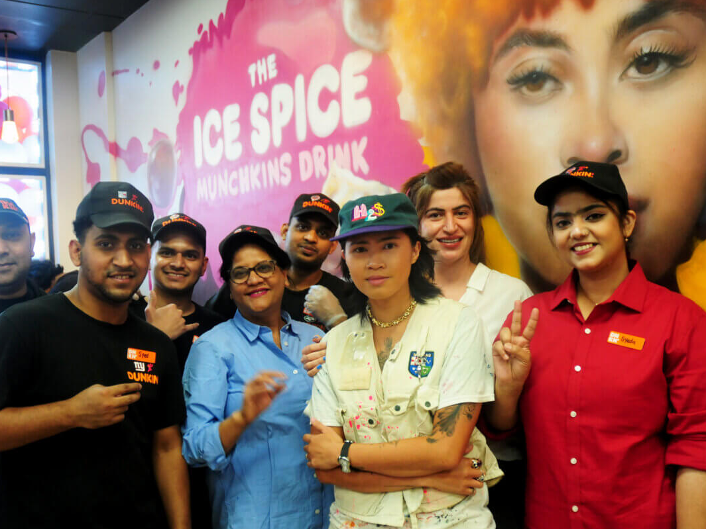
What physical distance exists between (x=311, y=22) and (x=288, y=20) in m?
0.27

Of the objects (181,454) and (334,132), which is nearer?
(181,454)

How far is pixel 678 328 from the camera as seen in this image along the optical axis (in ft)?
5.27

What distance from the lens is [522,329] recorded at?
197cm

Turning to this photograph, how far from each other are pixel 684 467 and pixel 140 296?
8.33 ft

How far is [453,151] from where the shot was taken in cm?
259

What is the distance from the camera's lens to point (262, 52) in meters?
3.87

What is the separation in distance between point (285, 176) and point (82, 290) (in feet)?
6.56

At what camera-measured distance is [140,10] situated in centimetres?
528

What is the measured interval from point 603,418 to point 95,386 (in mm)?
1389

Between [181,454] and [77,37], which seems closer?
[181,454]

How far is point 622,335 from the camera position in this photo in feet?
5.49

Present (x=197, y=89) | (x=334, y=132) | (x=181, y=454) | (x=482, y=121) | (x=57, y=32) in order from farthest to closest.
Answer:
1. (x=57, y=32)
2. (x=197, y=89)
3. (x=334, y=132)
4. (x=482, y=121)
5. (x=181, y=454)

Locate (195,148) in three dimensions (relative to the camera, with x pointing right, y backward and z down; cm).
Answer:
(-122, -460, -90)

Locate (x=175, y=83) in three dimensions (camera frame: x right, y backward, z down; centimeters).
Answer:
(-146, -485, -149)

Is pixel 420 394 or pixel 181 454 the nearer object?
pixel 420 394

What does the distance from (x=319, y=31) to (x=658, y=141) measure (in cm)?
206

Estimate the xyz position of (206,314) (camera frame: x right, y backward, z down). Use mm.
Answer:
(-674, -2719, 228)

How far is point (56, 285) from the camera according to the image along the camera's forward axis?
3.05m

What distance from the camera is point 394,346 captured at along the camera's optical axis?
171 centimetres

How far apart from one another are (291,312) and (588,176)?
1.43 meters

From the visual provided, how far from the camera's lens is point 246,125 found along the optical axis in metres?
4.00

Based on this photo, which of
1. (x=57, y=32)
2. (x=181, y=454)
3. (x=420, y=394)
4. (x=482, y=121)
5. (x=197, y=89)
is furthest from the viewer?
(x=57, y=32)
